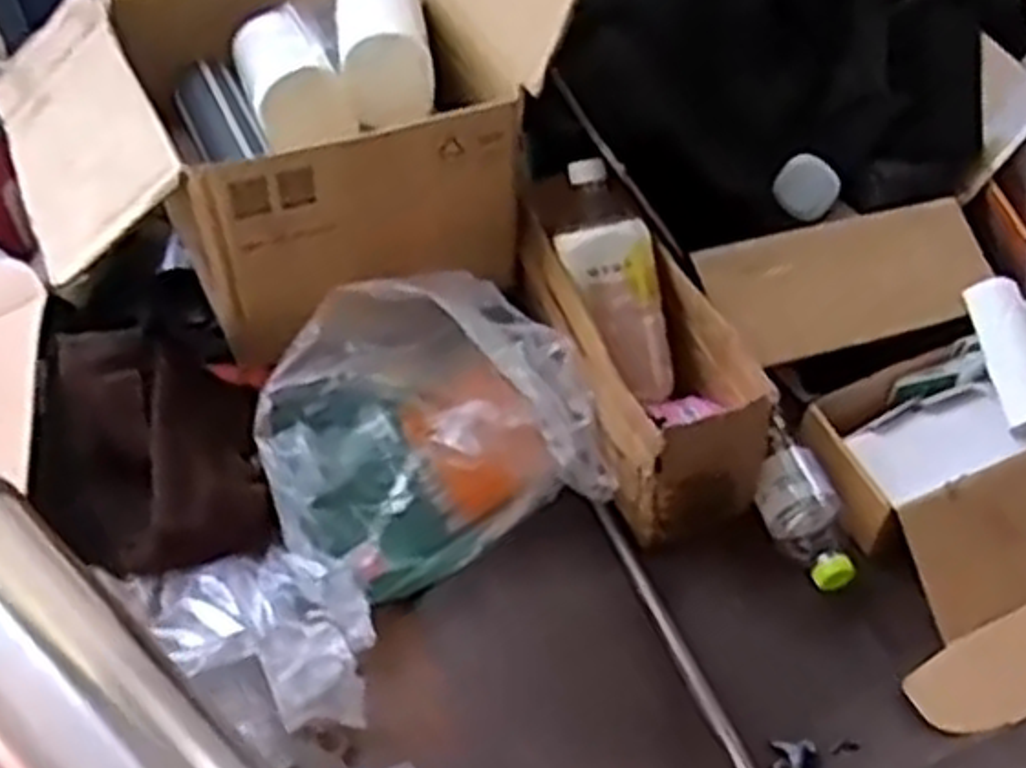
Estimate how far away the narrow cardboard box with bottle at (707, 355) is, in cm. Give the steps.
Edges: (555, 176), (713, 528)
True size ≈ 32.1 cm
Size in pixels = √((713 − 555)² + (528 − 176)²) = 386 px
Focal length ≈ 1150 px
Depth = focal length × true size ÷ size in pixels = 1150 × 32.1 ÷ 386 = 95.6 cm
